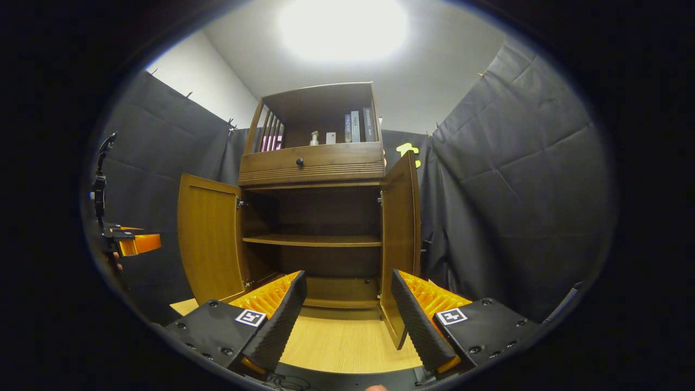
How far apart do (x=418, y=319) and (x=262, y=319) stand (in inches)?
3.28

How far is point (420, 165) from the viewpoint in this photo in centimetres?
133.2

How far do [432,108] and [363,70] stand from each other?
42.77 inches

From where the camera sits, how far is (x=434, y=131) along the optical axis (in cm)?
131.1

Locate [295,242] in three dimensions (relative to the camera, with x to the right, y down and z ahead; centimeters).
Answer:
(-17.2, 15.6, 53.1)

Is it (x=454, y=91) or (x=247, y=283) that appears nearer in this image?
(x=247, y=283)

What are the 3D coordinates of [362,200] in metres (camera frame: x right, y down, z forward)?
(0.068, 0.002, 0.877)

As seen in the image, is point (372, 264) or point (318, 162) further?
point (372, 264)

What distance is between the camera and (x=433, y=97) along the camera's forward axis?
1.67m

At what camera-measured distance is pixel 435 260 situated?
111.4cm

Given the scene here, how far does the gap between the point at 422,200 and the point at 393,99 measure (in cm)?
154.9

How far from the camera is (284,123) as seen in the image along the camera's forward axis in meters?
0.93

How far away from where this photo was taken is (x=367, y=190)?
0.62 meters

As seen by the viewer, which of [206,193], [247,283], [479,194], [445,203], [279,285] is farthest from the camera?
[445,203]

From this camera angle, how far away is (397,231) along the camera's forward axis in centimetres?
36.4

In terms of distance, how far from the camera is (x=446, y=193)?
1.11m

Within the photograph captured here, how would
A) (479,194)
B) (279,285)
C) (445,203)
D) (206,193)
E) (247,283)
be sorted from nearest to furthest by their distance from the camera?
1. (279,285)
2. (206,193)
3. (247,283)
4. (479,194)
5. (445,203)

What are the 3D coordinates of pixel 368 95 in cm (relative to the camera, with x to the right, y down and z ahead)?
(9.7, -57.6, 70.8)

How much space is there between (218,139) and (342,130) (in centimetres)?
97.8

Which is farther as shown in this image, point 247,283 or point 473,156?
point 473,156

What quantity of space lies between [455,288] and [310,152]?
3.888 feet

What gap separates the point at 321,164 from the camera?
22.03 inches

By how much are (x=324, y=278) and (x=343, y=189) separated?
1.771 feet
